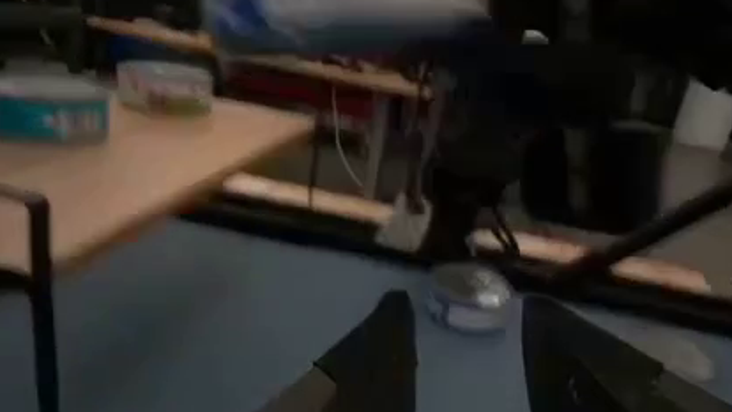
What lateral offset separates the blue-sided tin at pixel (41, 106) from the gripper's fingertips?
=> left: 26.8cm
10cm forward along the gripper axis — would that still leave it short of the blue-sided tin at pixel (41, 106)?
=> yes
